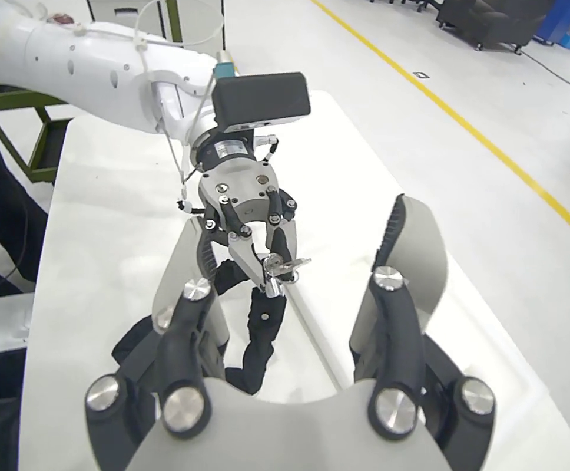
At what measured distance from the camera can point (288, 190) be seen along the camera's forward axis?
19.63 inches

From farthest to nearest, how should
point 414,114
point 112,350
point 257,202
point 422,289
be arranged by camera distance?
point 414,114 → point 112,350 → point 257,202 → point 422,289

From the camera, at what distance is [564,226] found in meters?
1.390

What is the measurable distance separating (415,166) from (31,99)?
168.6 centimetres

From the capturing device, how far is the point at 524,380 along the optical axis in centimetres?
30.5

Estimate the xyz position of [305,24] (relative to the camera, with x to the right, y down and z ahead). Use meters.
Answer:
(0.181, -2.135, 2.676)

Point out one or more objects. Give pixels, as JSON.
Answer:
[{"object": "key", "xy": [288, 266]}]

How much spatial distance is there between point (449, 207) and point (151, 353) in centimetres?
159.0

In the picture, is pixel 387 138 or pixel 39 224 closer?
pixel 39 224

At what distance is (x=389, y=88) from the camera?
2.096 m

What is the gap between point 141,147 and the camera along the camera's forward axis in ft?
1.746

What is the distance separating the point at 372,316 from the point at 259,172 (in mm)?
202

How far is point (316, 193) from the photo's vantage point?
0.499 metres

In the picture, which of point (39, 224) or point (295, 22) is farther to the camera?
point (295, 22)

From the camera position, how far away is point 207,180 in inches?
9.63

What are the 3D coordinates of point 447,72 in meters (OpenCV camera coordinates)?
(1.513, -1.525, 2.418)

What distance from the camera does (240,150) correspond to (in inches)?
10.29

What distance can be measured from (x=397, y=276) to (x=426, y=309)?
0.013 metres
